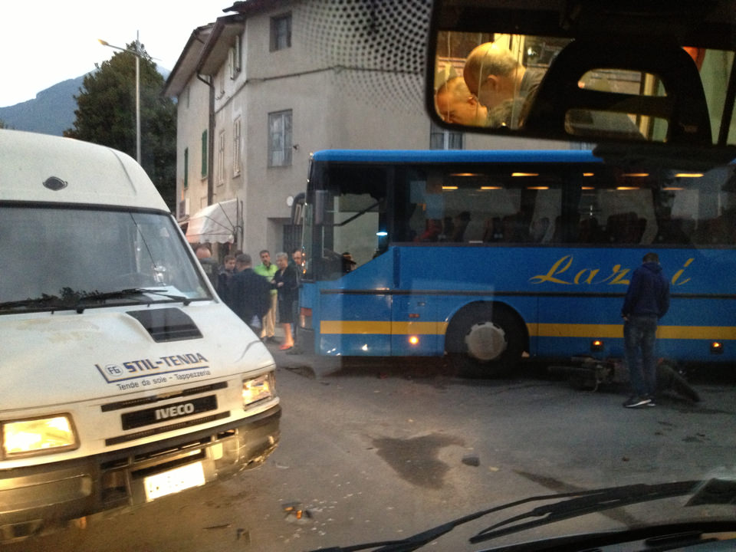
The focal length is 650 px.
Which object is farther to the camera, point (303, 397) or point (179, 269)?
point (303, 397)

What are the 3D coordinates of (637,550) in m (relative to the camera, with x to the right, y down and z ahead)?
(0.84, 0.85, 2.03)

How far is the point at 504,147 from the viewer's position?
8.94 metres

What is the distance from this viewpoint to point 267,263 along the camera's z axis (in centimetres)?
1255

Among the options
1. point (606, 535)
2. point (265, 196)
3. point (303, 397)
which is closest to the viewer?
point (606, 535)

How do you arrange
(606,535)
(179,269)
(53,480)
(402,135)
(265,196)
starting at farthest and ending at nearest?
(265,196), (402,135), (179,269), (53,480), (606,535)

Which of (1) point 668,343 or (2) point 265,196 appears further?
(2) point 265,196

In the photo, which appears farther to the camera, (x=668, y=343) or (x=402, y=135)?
(x=402, y=135)

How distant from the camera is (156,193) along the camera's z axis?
5.50m

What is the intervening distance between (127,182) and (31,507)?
9.21ft

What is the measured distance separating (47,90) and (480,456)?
17317mm

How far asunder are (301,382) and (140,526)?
16.3 ft

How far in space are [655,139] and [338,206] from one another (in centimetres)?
717

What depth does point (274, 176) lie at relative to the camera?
17.6 m

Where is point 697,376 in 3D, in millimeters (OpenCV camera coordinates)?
(5117, 1567, 10141)

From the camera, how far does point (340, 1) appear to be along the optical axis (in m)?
7.50

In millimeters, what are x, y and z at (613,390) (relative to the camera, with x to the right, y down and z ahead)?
(3363, 1569, 8930)

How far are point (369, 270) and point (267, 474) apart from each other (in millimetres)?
4588

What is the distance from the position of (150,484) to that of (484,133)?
102 inches

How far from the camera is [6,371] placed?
11.1ft

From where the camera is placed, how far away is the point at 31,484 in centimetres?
323

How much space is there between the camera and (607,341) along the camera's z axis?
9.41m

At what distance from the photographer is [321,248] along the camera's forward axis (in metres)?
9.59
